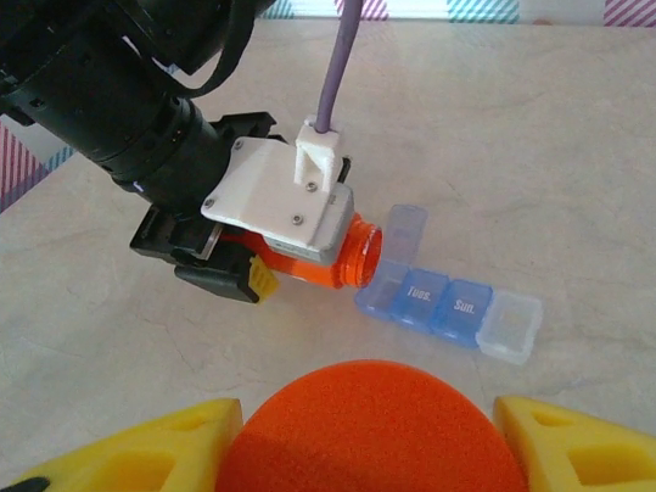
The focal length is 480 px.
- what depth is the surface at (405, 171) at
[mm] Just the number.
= 420
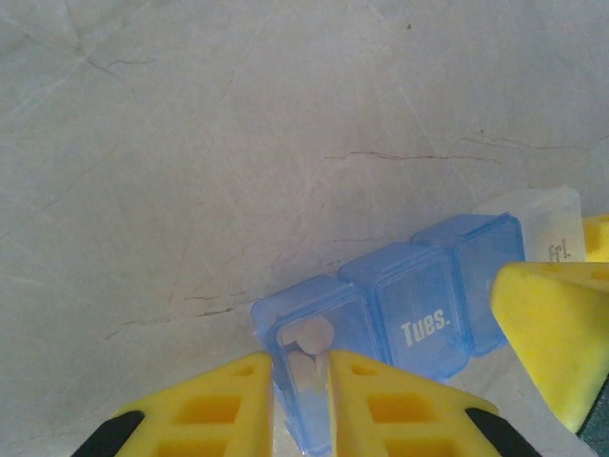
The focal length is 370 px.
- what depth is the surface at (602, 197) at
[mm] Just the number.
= 167
